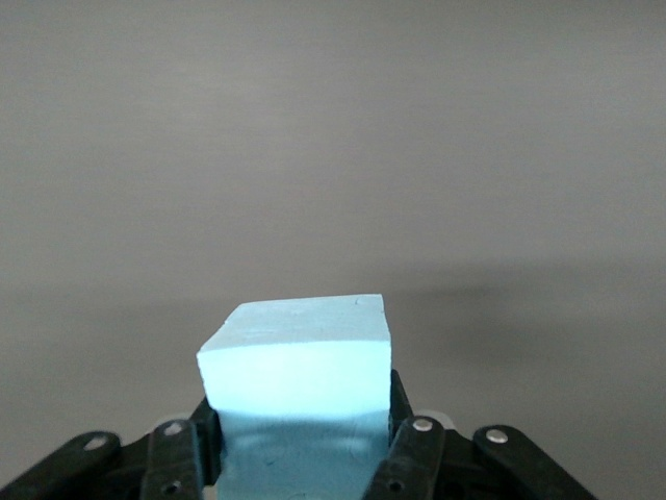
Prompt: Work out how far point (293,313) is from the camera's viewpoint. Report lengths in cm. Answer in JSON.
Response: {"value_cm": 15.9}

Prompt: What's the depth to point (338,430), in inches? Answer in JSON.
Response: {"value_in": 5.1}

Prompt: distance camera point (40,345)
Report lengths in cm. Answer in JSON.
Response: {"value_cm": 42.3}

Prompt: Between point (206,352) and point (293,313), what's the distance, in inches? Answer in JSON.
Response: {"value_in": 1.6}

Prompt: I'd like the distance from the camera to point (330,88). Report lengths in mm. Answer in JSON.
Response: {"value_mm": 361}

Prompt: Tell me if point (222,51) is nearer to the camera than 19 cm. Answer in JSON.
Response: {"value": false}

